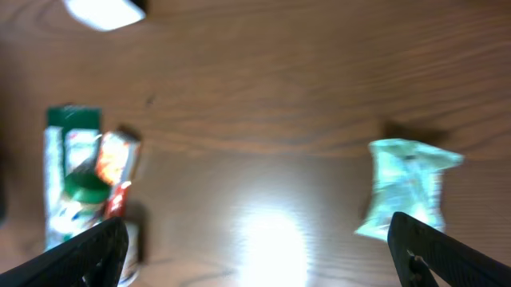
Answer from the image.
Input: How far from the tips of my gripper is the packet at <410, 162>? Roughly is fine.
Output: 10 inches
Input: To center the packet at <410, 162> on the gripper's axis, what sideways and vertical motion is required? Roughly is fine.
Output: right by 7 inches and down by 3 inches
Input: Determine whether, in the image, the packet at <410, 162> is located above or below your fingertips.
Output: above
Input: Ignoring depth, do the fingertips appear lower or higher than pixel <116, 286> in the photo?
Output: higher
